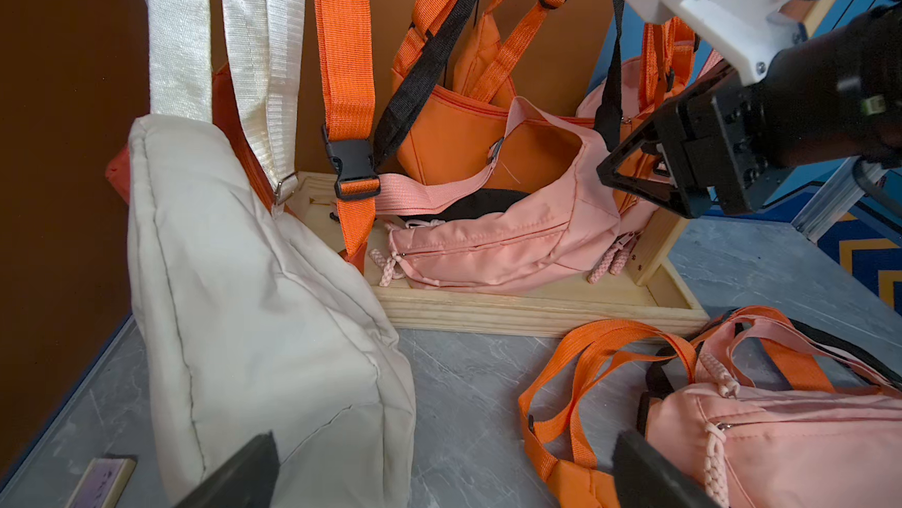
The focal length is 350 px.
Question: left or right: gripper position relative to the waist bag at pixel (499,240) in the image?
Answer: left

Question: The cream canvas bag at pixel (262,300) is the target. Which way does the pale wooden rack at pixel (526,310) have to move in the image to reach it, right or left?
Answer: left

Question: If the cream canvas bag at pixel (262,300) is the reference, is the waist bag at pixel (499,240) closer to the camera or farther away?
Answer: farther

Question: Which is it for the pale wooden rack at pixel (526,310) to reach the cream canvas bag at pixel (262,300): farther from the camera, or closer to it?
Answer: closer

